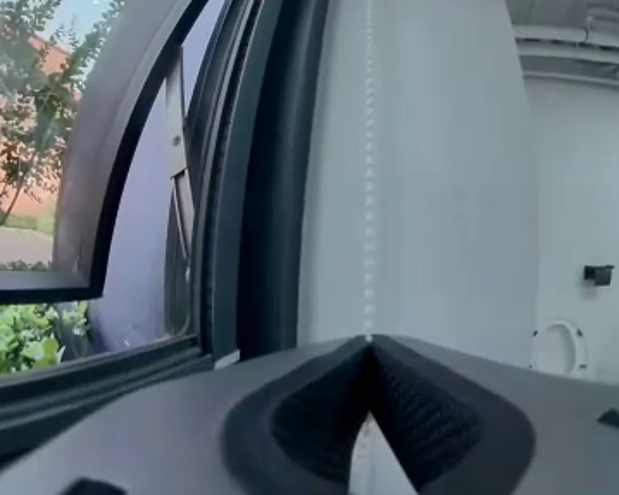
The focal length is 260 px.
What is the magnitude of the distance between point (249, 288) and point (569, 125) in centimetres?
232.6

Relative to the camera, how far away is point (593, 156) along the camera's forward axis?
43.47 inches

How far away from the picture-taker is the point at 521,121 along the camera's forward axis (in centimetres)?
17.3

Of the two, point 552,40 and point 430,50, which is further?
point 552,40

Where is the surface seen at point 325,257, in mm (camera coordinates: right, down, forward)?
(15, 11, 266)

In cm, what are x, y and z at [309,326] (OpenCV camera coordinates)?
(-0.1, 8.3, 27.2)

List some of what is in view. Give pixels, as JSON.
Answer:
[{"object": "white bead chain", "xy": [369, 116]}]

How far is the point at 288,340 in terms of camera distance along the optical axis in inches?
10.14

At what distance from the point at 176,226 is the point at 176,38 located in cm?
25.6

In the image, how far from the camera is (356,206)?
0.252 metres

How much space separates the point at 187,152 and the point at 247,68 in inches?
4.40

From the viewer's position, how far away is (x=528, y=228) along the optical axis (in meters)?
0.176

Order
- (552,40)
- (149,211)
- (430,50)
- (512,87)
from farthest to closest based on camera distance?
(552,40), (149,211), (430,50), (512,87)

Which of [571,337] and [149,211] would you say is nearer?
[149,211]

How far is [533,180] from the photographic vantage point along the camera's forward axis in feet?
0.564

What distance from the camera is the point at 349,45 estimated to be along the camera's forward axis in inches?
10.01

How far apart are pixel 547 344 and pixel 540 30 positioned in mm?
2032

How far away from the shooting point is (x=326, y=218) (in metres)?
0.265
